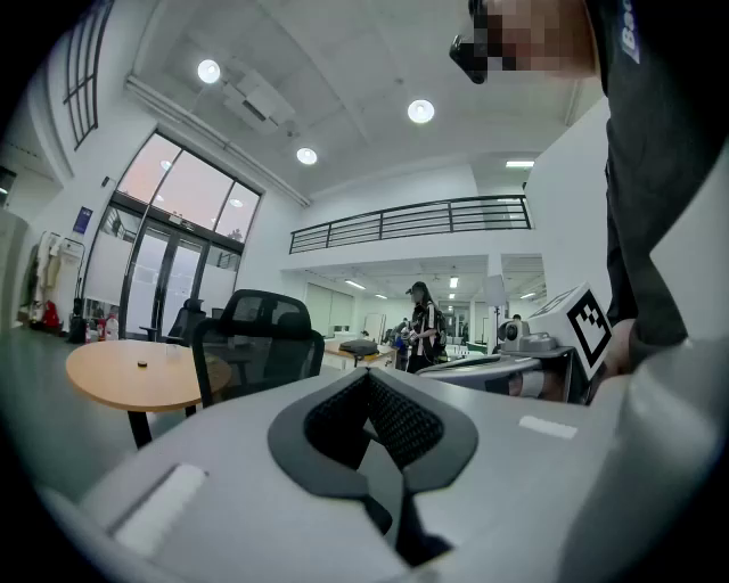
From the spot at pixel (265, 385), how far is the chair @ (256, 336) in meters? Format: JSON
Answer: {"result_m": 0.19}
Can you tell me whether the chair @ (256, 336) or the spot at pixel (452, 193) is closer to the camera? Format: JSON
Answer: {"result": "chair @ (256, 336)"}
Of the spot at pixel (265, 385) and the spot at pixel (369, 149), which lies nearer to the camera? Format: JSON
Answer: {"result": "spot at pixel (265, 385)"}
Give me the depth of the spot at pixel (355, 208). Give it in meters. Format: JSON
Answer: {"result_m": 4.41}
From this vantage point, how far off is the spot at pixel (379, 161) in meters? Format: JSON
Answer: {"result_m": 3.99}
